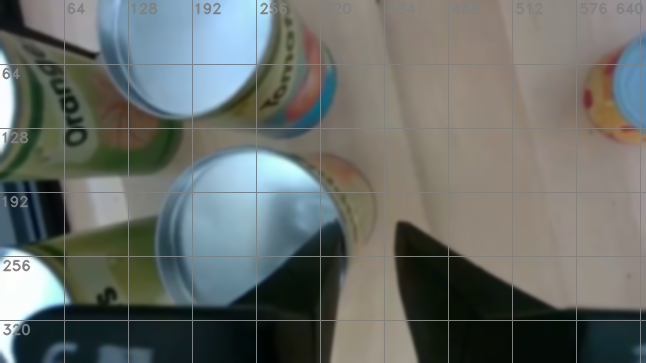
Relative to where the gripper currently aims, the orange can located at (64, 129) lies 5 in left and 1 in up.
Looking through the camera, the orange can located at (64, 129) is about 6 in away.
